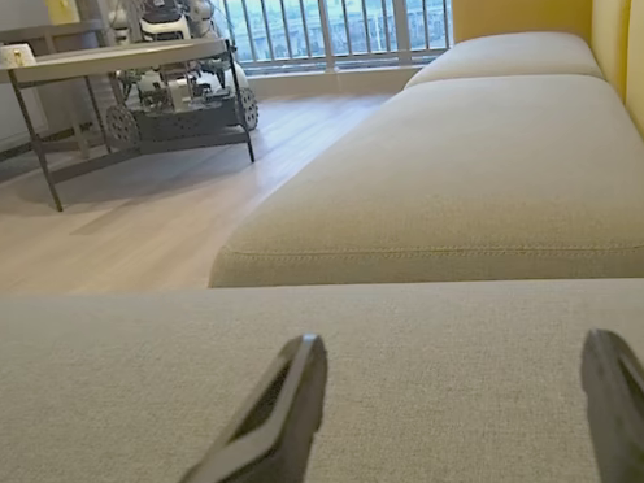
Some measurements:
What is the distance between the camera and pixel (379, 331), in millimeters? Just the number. 424
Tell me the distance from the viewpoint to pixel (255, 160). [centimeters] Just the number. 254.9
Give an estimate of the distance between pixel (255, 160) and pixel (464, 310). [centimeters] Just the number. 217.3
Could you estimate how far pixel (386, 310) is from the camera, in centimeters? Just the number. 45.3
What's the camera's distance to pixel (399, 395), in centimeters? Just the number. 34.9
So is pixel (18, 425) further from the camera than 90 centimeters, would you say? nope
